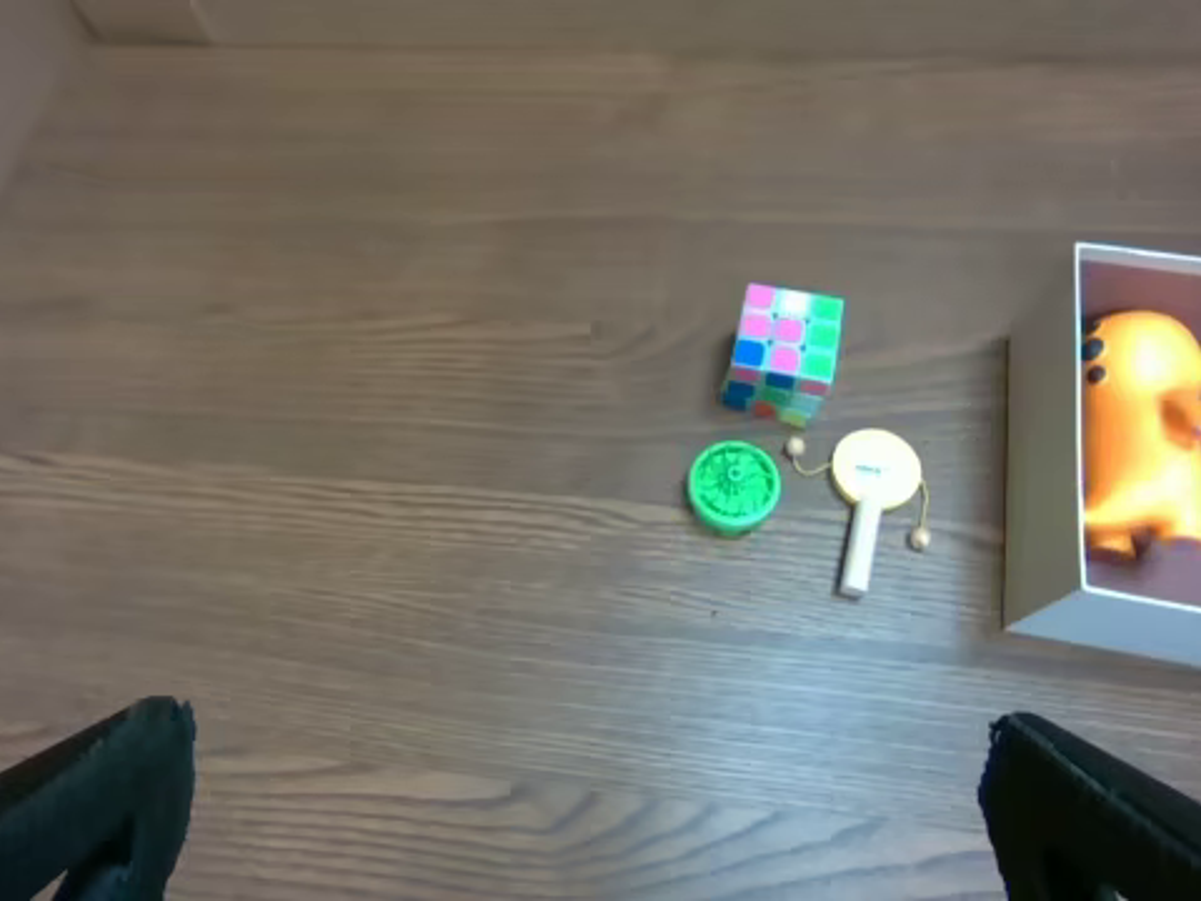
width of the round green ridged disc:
0.051 meters
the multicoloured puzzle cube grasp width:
0.055 meters
